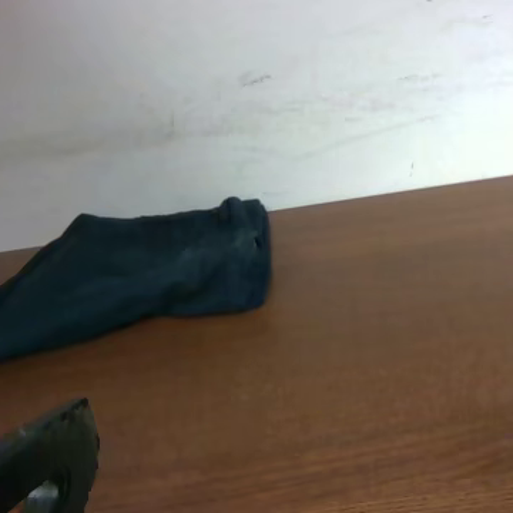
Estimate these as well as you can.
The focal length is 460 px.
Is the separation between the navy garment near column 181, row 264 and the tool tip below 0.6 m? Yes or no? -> yes
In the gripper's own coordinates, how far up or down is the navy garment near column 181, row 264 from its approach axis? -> down by 0.136 m
